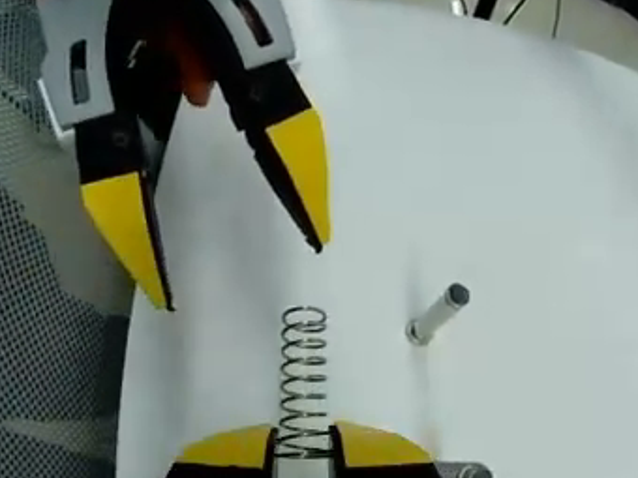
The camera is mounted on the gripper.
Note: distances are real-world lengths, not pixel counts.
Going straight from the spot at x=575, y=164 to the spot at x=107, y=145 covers 0.379m.
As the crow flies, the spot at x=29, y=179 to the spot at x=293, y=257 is 0.168m.
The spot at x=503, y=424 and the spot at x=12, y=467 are 0.277m apart.
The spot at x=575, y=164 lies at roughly 0.321m from the camera.
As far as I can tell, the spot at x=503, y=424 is 0.199m from the camera.
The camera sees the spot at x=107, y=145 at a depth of 0.114m.
